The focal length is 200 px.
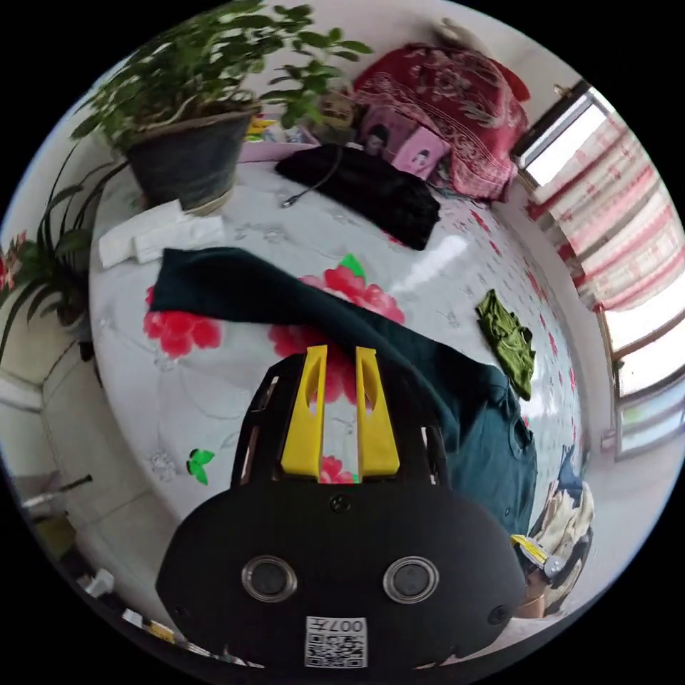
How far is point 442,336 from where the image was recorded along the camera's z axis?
330 mm

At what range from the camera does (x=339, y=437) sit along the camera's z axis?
0.21m

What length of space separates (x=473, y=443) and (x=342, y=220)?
18.12 inches

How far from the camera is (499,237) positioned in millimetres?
787

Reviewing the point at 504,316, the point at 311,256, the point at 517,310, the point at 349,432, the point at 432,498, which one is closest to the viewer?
the point at 432,498

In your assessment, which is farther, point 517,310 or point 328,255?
point 517,310

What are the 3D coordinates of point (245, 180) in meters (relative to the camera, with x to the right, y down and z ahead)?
(-0.197, -0.328, 0.281)

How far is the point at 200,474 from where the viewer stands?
0.470 ft

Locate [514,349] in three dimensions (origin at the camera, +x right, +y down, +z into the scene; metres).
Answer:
(0.447, 0.003, 0.415)

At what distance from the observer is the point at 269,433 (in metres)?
0.07

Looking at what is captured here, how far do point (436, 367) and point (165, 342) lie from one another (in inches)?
14.24

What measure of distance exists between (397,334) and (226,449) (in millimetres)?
257

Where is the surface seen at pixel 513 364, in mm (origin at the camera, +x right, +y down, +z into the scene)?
(429, 41, 402)

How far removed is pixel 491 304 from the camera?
443 millimetres

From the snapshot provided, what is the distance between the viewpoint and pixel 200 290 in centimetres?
19.3

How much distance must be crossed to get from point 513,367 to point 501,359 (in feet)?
0.17

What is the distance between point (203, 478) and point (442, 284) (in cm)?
49.8

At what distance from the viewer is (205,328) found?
0.632ft

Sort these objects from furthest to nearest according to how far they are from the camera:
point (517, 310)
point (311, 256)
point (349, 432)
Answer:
1. point (517, 310)
2. point (311, 256)
3. point (349, 432)

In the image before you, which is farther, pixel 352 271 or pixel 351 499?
pixel 352 271

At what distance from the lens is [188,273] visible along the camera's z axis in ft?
0.61

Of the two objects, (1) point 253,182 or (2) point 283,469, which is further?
(1) point 253,182

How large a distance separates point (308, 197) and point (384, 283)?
229 mm
